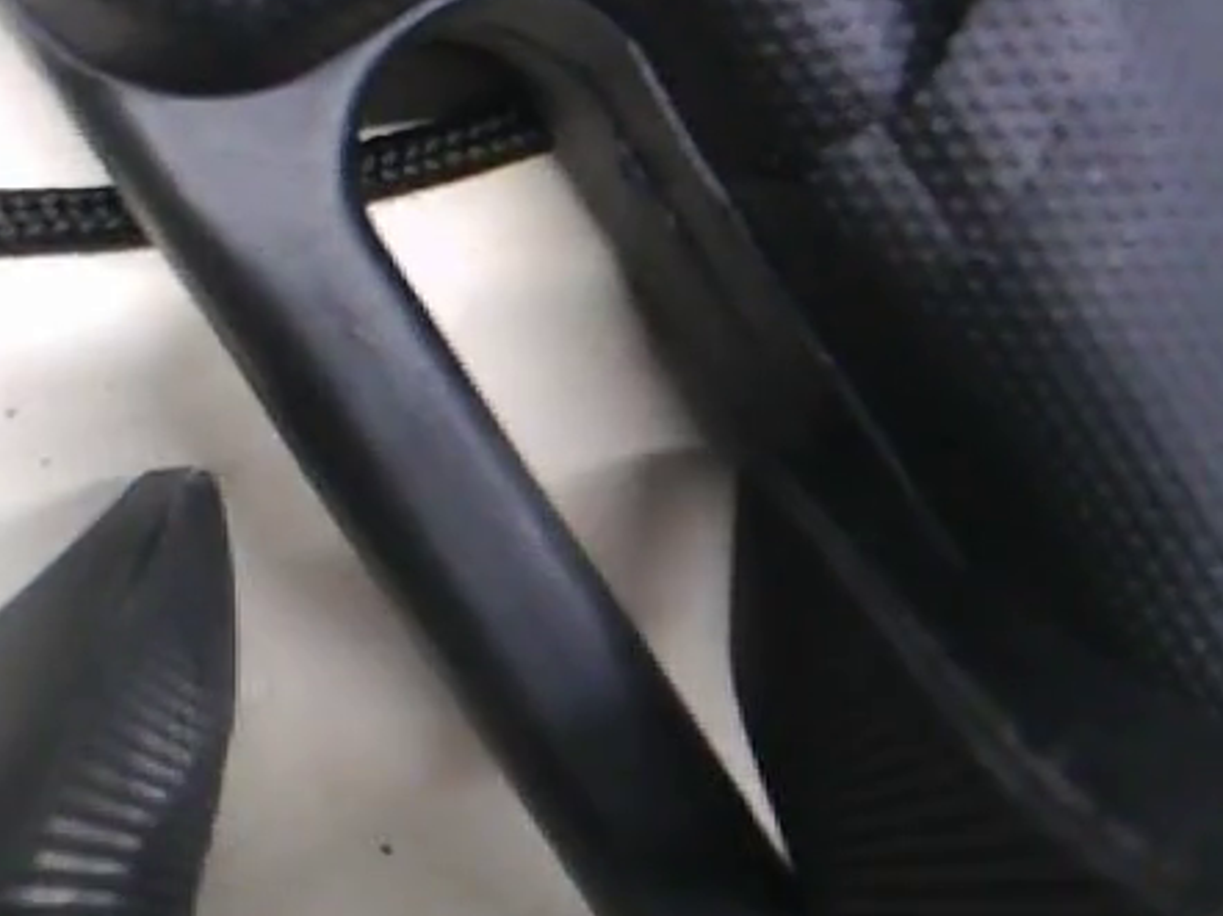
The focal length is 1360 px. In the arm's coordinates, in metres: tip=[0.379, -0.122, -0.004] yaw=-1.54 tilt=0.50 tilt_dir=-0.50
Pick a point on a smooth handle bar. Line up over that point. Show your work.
Smooth handle bar: at (419, 488)
Where the gripper would land: (489, 621)
Gap right in the image ~ -0.013 m
Gap up in the image ~ 0.014 m
Image right, in the arm's axes = (cos(yaw), sin(yaw)) = (cos(-1.54), sin(-1.54)) = (0.031, -1.000)
Image up, in the arm's axes = (-sin(yaw), cos(yaw)) = (1.000, 0.031)
Move = gap right * image right + gap up * image up = -0.013 * (0.031, -1.000) + 0.014 * (1.000, 0.031) = (0.014, 0.013) m
New position = tip + move = (0.379, -0.122) + (0.014, 0.013) = (0.393, -0.109) m
Length of the move = sqrt(0.014**2 + 0.013**2) = 0.019 m
Lined up before moving (within 0.02 m)? 0.019 < 0.02, so yes
